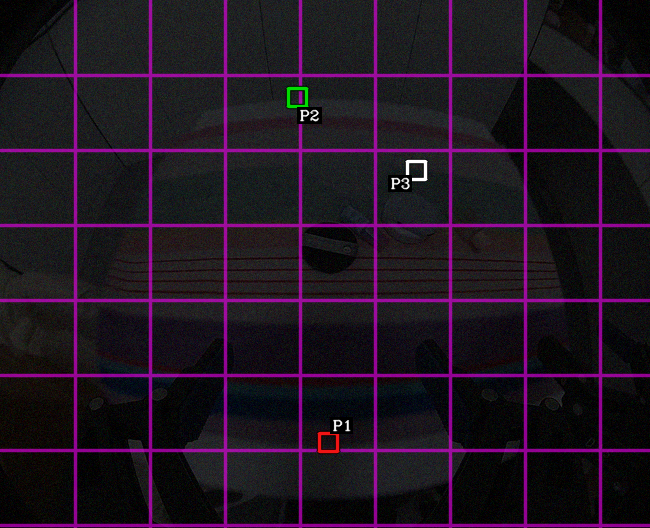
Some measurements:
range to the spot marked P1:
0.183 m
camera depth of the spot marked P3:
0.290 m
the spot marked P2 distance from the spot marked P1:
0.969 m
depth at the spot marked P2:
0.736 m
